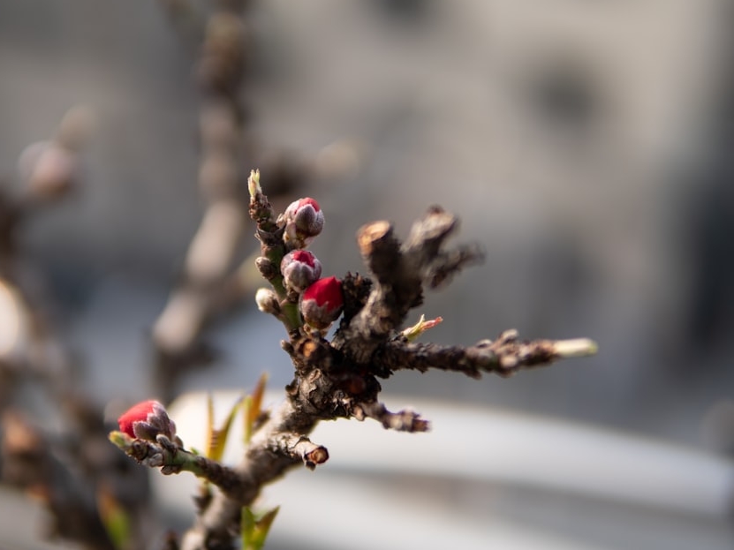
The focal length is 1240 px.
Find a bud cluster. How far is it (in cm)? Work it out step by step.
Pixel: (299, 269)
Edges: (255, 172), (312, 327)
Apparent size = sqrt((312 - 255)^2 + (327 - 172)^2) = 165 px
Real size ≈ 2.1 cm
Depth = focal length * real size / apparent size = 1240 * 2.1 / 165 = 15.8 cm
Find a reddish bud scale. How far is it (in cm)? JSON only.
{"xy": [147, 421], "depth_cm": 16.6}
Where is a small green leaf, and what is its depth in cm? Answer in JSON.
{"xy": [219, 433], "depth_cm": 19.1}
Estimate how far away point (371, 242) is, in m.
0.141
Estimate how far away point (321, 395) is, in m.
0.157
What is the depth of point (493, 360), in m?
0.141
